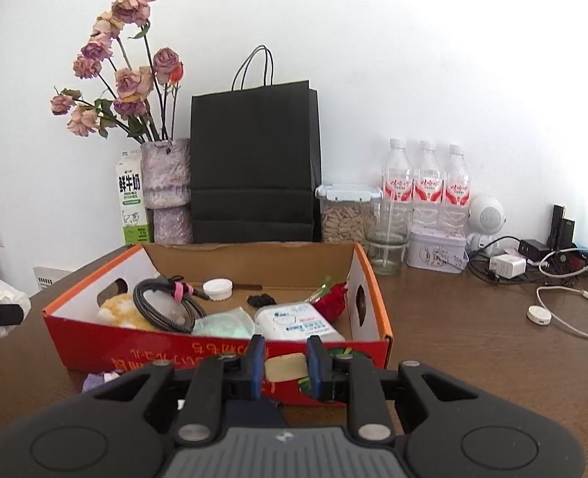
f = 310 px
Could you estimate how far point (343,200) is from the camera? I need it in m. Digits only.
0.532
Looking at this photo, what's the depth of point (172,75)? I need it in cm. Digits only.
43.8
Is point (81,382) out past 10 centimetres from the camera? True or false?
true
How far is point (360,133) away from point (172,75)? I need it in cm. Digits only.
38.2
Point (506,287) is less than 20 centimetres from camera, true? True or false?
false
